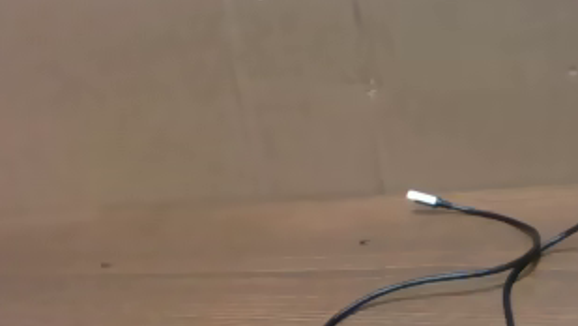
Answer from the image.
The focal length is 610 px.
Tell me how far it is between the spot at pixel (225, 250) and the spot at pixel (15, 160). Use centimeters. 38.1 centimeters
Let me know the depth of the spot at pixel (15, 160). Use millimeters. 827 millimeters
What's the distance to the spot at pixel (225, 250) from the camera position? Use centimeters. 60.2 centimeters
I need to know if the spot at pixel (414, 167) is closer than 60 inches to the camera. yes
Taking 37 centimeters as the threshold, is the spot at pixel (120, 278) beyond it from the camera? yes
